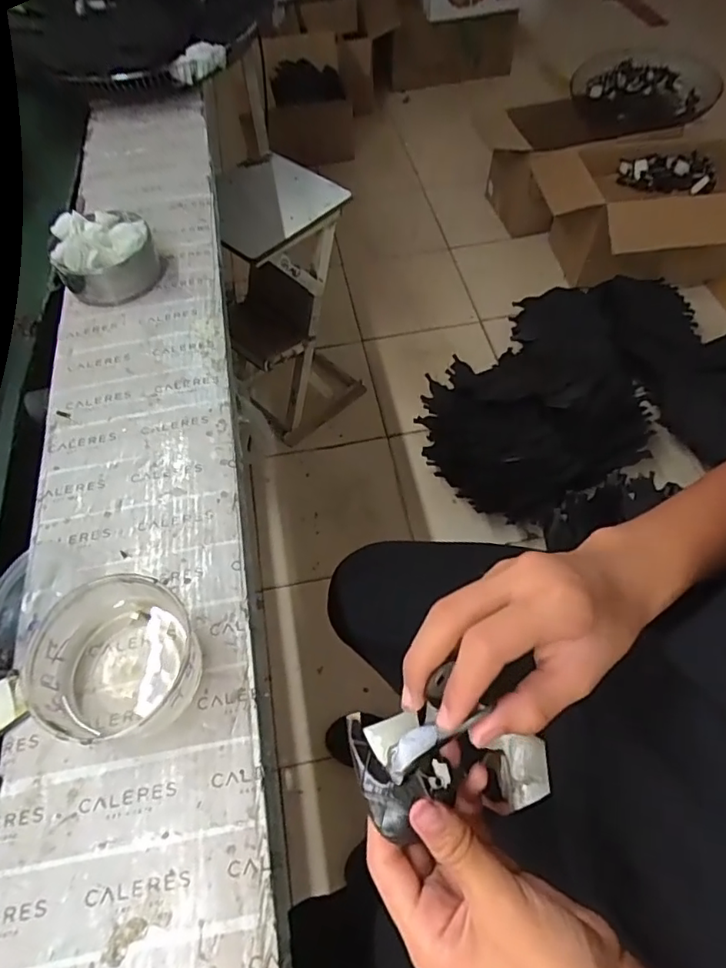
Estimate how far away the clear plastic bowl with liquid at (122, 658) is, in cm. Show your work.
Edges: (19, 671), (202, 670)
Physical span: about 14.1 cm
Apparent span = sqrt((202 - 19)^2 + (671 - 670)^2) = 183 px
Focal length: about 550 px
Distance from the camera = focal length * physical span / apparent span = 550 * 14.1 / 183 = 42.4 cm
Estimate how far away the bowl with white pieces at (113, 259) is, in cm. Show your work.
Edges: (49, 259), (162, 259)
Physical span: about 14.0 cm
Apparent span = 162 - 49 = 113 px
Distance from the camera = focal length * physical span / apparent span = 550 * 14.0 / 113 = 68.1 cm
